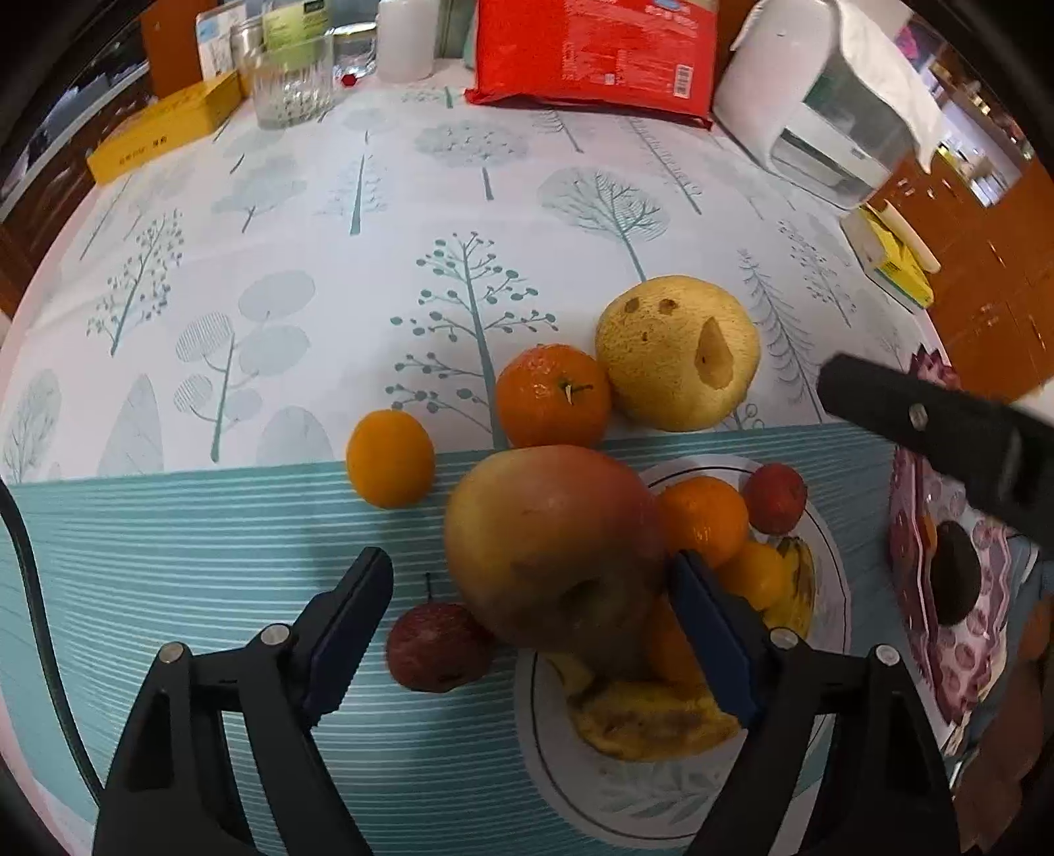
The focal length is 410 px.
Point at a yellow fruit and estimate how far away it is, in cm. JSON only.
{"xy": [389, 455], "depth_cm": 12.9}
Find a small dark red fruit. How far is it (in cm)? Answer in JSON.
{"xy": [437, 649], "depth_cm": 10.9}
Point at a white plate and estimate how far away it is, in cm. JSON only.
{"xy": [568, 774], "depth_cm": 12.5}
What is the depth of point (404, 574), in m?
0.143
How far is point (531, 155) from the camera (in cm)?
24.7
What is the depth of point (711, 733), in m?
0.113
